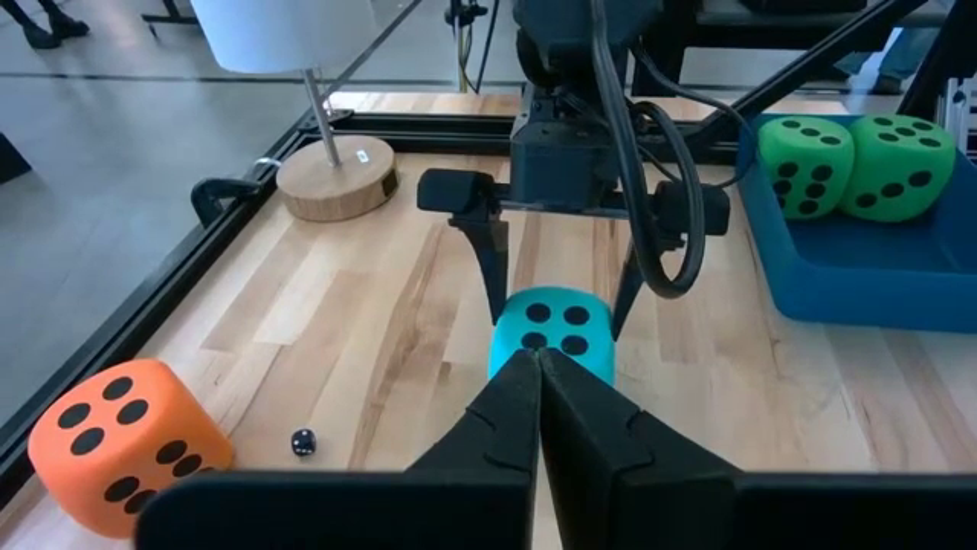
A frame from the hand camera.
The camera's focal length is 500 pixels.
> If the turquoise die at column 554, row 318 is going to bump into the orange-red die at column 127, row 436 by moving sideways, it has to move which way in the picture, right or left?
Left
> If this photo were mirrored top-to-bottom, would the orange-red die at column 127, row 436 appear on the left or right of the green die at column 805, row 142?
Left
> If this photo were flipped top to bottom, would the turquoise die at column 554, row 318 appear to the right or left of the green die at column 805, row 142?
Left
> Would the green die at column 805, row 142 lead if the green die at column 805, row 142 and the orange-red die at column 127, row 436 got reeled in toward the camera together?
No
